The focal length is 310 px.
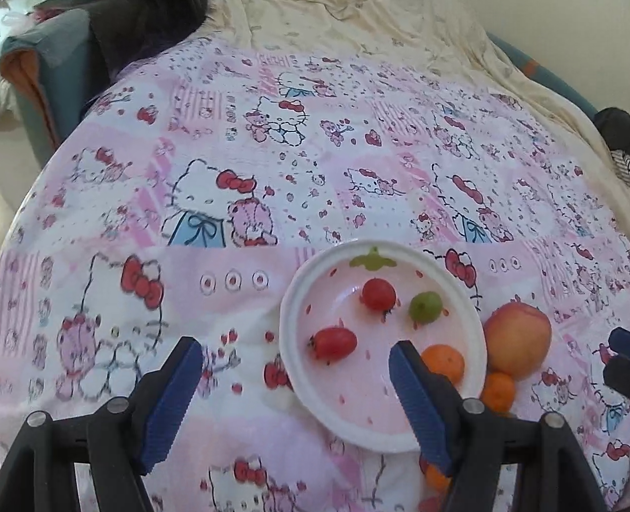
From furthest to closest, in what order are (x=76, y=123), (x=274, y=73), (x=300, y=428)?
(x=274, y=73) > (x=76, y=123) > (x=300, y=428)

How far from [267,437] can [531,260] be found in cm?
38.8

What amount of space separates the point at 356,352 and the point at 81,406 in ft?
0.742

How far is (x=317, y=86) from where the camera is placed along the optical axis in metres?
0.510

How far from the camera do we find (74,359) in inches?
6.97

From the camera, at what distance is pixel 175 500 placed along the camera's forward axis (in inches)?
5.70

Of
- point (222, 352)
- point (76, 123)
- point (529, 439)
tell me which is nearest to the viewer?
point (529, 439)

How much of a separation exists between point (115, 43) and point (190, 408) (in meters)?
0.630

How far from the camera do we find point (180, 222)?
259 millimetres

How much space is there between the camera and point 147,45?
621 mm

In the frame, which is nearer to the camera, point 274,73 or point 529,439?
point 529,439

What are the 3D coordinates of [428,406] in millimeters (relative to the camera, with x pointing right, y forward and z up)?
(34, 77, -43)

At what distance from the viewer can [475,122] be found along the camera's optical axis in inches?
22.49

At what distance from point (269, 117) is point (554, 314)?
483 mm

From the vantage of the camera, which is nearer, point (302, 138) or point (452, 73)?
point (302, 138)

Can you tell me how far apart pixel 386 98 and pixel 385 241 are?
37.1 cm

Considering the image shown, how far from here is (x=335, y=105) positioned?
47.2 cm

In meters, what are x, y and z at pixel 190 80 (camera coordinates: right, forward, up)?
(-0.194, 0.404, 0.282)

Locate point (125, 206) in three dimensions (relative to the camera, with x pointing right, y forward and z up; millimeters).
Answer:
(-178, 248, 48)

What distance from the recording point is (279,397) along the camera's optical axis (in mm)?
213

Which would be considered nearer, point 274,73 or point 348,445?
point 348,445

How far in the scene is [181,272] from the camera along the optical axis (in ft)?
0.791

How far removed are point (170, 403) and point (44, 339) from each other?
0.667 feet
